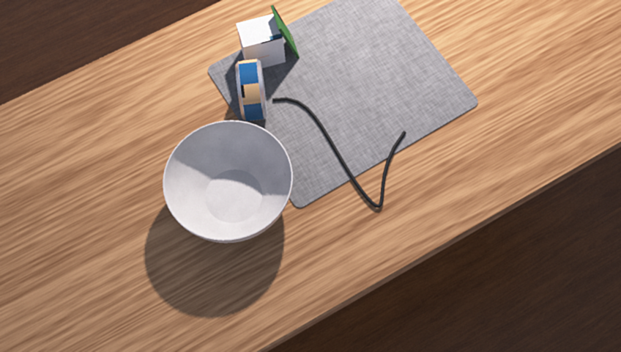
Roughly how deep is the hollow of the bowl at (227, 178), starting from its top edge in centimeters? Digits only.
6.3

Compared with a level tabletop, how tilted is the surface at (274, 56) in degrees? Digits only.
90

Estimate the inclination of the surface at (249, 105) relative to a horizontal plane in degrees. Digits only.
60

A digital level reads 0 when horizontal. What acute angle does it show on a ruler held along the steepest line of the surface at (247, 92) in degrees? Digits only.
34

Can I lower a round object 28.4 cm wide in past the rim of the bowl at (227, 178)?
no

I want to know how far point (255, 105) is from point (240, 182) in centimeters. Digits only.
10.9

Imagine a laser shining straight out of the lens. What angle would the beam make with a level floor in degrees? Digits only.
67

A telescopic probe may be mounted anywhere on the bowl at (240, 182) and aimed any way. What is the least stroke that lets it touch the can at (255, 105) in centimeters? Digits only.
2.0

